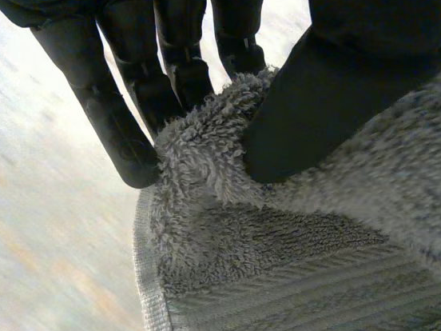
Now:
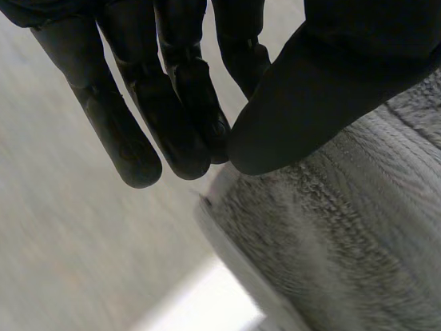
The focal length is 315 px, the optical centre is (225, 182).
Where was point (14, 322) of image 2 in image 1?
out of view
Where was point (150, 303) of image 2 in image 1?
out of view
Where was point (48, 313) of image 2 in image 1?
out of view
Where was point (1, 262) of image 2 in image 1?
out of view
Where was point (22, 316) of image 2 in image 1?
out of view
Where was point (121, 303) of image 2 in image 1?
out of view
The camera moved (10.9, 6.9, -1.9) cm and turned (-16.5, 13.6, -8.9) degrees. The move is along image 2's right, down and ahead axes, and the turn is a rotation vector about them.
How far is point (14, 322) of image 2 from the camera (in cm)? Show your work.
In image 1: out of view, so can't triangulate
Estimated depth ≈ 49.7 cm
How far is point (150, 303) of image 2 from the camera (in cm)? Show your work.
In image 1: out of view, so can't triangulate
Estimated depth ≈ 57.4 cm
